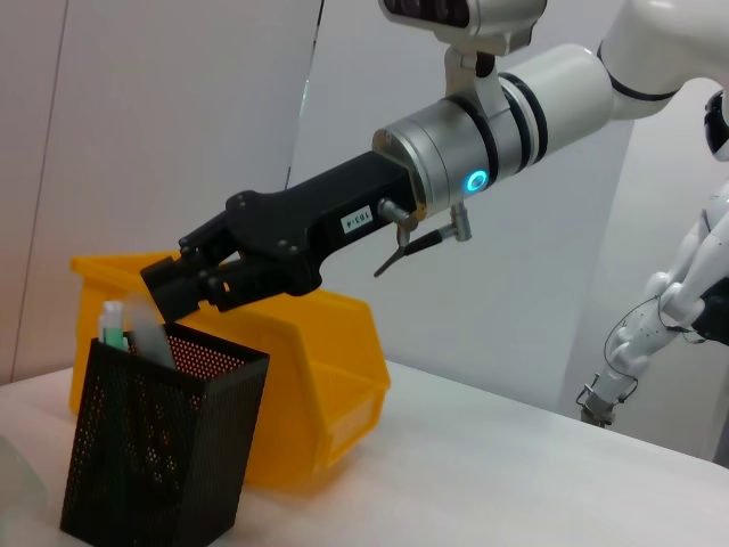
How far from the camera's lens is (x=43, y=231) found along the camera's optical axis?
562 millimetres

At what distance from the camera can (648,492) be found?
0.628 metres

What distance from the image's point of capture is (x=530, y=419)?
76.0cm

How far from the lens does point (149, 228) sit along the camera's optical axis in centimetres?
68.5

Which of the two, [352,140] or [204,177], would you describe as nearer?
[204,177]

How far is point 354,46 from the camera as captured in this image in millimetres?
875

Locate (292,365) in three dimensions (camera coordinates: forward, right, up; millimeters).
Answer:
(448, -42, -58)

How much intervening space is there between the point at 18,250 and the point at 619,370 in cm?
173.0

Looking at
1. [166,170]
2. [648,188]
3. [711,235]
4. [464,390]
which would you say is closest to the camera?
[166,170]

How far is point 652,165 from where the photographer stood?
98.02 inches

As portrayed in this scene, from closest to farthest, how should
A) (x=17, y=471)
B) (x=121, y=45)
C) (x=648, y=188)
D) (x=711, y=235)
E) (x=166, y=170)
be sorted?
(x=17, y=471), (x=121, y=45), (x=166, y=170), (x=711, y=235), (x=648, y=188)

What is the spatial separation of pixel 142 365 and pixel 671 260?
2.472 m

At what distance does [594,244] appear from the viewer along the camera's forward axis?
2.676ft

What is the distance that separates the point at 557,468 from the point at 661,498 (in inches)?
3.58

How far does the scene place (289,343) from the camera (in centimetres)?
44.4

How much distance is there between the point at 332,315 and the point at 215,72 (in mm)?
312

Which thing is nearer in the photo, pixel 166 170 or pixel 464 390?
pixel 166 170

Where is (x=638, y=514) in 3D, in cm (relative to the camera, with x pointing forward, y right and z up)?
(57.4, 23.1, -19.6)

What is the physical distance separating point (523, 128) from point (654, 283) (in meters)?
1.954

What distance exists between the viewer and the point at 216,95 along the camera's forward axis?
28.82 inches

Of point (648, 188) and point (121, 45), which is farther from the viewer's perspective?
point (648, 188)

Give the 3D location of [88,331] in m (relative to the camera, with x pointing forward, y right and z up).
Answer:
(0.504, -0.193, -0.040)

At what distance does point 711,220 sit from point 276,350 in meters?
1.842
